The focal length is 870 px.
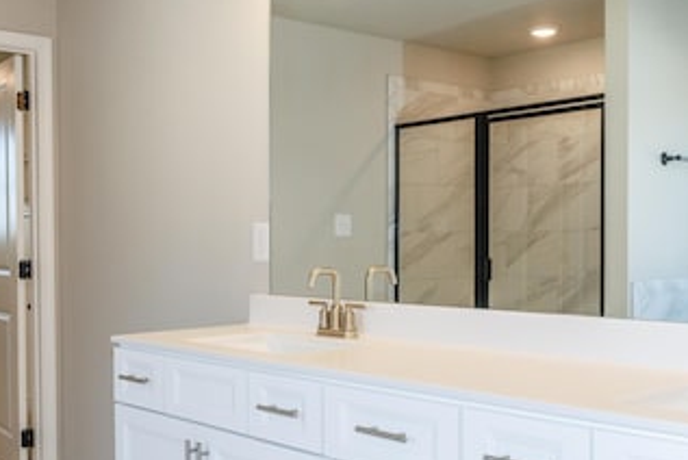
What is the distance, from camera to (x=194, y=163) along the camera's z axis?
3133 millimetres

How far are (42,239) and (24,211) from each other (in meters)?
0.17

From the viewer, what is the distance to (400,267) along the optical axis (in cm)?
250

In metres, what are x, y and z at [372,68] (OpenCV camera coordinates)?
(0.08, -0.48, 2.59)

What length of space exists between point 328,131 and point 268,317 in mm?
649

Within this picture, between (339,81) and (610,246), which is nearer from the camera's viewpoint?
(610,246)

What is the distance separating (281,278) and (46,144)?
1602 mm

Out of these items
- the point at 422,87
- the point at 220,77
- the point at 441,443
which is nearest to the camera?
the point at 441,443

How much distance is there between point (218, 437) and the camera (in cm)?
217

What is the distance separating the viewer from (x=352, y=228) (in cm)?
264

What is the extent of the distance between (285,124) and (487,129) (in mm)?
727

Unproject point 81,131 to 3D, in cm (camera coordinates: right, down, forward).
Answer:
(-114, -43, 370)

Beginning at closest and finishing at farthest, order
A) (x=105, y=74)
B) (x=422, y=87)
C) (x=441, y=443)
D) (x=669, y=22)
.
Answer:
1. (x=441, y=443)
2. (x=669, y=22)
3. (x=422, y=87)
4. (x=105, y=74)

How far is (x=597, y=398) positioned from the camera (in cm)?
158

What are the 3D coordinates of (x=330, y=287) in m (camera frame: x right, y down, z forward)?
(-0.04, 0.18, 2.74)

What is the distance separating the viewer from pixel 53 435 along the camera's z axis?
3834 mm

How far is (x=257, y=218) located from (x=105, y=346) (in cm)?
110

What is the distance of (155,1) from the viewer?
130 inches

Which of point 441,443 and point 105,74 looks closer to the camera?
point 441,443

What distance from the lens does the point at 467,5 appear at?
2.37 metres

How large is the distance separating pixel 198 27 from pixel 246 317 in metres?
1.06

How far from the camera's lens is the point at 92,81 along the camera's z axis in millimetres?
3644

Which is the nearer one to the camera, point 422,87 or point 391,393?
point 391,393
